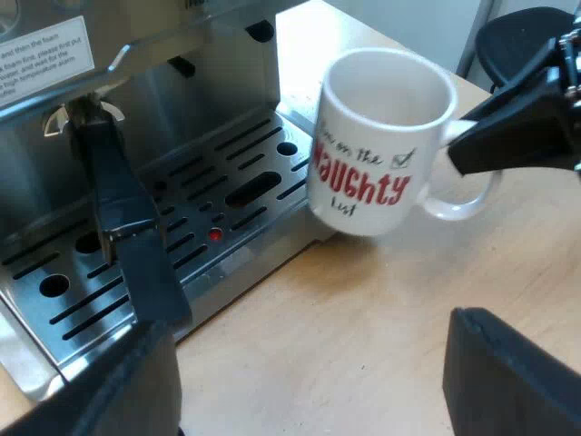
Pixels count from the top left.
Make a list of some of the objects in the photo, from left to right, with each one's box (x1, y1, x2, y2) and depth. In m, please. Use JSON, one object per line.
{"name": "silver espresso machine", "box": [0, 0, 330, 401], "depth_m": 0.410}
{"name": "black portafilter", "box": [65, 94, 192, 332], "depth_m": 0.232}
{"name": "black portafilter", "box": [448, 30, 581, 175], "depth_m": 0.288}
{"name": "black chair", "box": [476, 7, 574, 93], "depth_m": 1.151}

